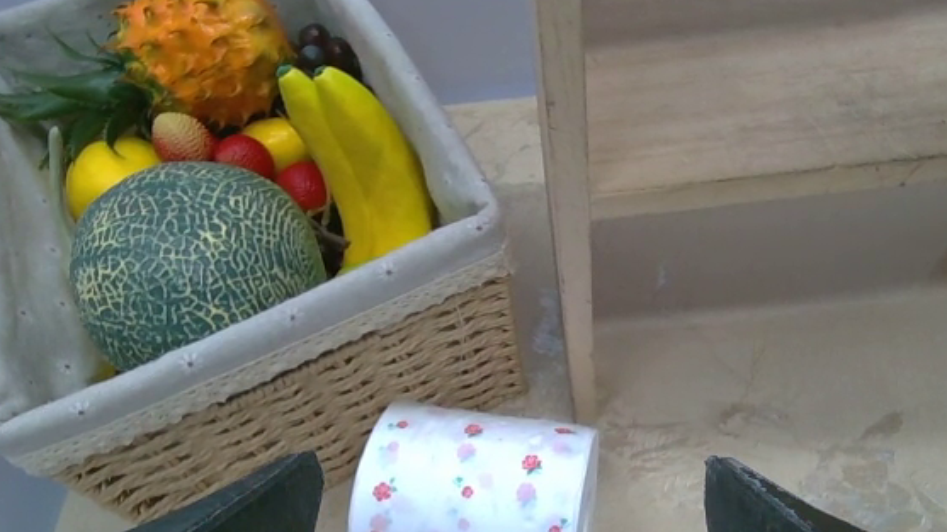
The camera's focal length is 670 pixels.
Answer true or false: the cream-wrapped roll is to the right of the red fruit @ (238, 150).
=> True.
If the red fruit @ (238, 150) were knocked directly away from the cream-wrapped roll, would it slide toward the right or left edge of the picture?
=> Left.
